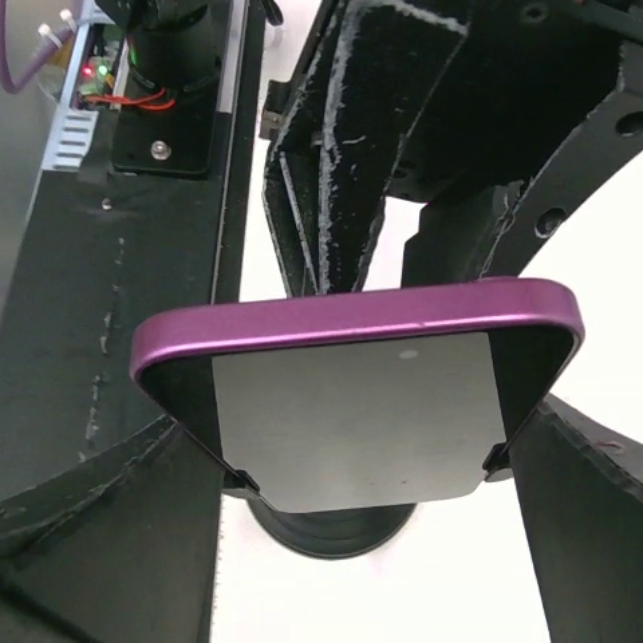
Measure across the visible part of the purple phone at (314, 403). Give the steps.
Actual size ≈ 6.7 cm
Opposite edges: (174, 417), (553, 381)
Size in the image = sqrt((553 - 174)^2 + (417 - 381)^2) = 381 px
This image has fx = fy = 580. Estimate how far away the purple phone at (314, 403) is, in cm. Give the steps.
Distance from the camera = focal length * actual size / size in the image = 580 * 6.7 / 381 = 10.2 cm
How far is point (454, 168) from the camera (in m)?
0.178
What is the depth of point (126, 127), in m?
0.422
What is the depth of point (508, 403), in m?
0.110
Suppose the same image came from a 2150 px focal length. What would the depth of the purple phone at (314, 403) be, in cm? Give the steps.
Distance from the camera = focal length * actual size / size in the image = 2150 * 6.7 / 381 = 37.8 cm
